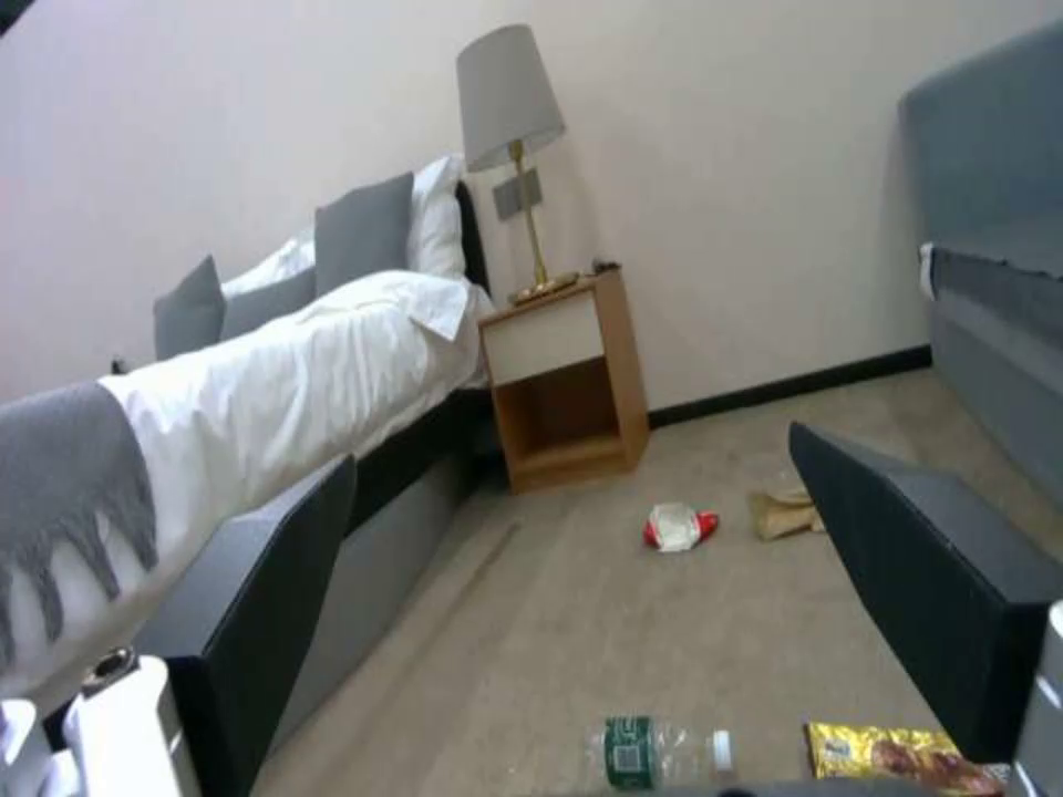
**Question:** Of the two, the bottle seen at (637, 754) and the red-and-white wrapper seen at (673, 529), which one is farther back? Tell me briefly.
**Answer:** the red-and-white wrapper

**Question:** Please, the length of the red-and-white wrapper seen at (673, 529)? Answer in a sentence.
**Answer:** It measures roughly 120 mm.

